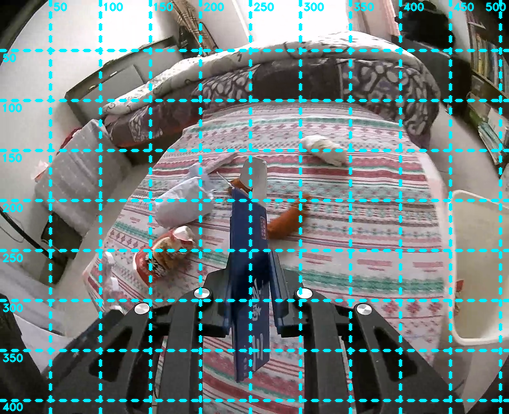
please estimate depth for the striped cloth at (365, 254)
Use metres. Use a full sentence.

The estimated depth of the striped cloth at (365, 254) from the camera is 0.189 m.

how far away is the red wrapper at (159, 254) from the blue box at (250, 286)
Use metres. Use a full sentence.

The distance from the blue box at (250, 286) to the red wrapper at (159, 254) is 0.174 m.

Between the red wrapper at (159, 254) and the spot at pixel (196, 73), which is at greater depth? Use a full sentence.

As for the red wrapper at (159, 254) and the spot at pixel (196, 73), the farther away is the spot at pixel (196, 73).

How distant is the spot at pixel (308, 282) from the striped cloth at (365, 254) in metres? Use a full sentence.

Measured point to point, the striped cloth at (365, 254) and the spot at pixel (308, 282) are 0.072 m apart.

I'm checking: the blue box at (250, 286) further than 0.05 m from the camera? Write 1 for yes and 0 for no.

1

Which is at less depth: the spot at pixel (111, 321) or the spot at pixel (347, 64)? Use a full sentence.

Comparing the spot at pixel (111, 321) with the spot at pixel (347, 64), the nearer to the camera is the spot at pixel (111, 321).

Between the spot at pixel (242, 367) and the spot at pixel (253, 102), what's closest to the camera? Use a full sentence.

In the comparison between the spot at pixel (242, 367) and the spot at pixel (253, 102), the closer to the camera is the spot at pixel (242, 367).

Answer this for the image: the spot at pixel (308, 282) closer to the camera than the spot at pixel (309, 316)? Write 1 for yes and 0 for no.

0

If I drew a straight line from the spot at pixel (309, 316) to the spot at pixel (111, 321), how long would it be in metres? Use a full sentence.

Measured in 3D, the distance from the spot at pixel (309, 316) to the spot at pixel (111, 321) is 0.161 m.

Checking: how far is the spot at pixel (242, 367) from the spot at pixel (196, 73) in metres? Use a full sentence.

As the crow flies, the spot at pixel (242, 367) to the spot at pixel (196, 73) is 0.914 m.

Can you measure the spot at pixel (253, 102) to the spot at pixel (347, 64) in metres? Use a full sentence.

The direct distance between the spot at pixel (253, 102) and the spot at pixel (347, 64) works out to 0.309 m.

